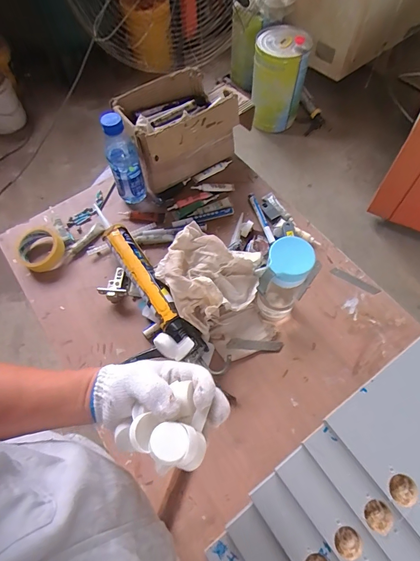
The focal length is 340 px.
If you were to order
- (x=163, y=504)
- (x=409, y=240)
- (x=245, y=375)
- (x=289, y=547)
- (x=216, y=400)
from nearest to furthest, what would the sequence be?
(x=216, y=400) → (x=289, y=547) → (x=163, y=504) → (x=245, y=375) → (x=409, y=240)

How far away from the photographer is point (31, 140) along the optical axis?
2.289 m

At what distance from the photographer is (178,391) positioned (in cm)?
37.0

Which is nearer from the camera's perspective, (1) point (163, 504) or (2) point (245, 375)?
(1) point (163, 504)

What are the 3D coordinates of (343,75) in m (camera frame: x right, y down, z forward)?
(0.812, -1.249, 2.073)

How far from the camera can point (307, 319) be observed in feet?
2.207

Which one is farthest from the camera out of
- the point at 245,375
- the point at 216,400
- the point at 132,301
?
the point at 132,301

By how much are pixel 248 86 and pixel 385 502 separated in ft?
8.675

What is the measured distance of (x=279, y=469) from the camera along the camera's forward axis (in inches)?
19.48

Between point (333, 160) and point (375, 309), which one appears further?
point (333, 160)

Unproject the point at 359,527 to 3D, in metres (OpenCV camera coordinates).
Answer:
(0.198, 0.325, 0.449)

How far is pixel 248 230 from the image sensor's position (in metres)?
0.756

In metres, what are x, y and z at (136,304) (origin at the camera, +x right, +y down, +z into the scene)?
(-0.152, 0.050, 0.702)

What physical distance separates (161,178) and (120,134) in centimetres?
13.0

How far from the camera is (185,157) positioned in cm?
78.2

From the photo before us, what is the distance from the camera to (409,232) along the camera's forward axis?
5.411 feet

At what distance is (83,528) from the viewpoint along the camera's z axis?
0.907 feet

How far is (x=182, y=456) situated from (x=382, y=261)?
165.4 centimetres

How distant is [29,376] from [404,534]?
0.506 metres

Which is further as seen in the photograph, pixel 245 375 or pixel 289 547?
pixel 245 375

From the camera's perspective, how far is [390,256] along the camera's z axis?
5.494 feet

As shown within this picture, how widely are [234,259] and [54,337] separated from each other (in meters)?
0.386

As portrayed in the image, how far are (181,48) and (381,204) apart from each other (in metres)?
1.147
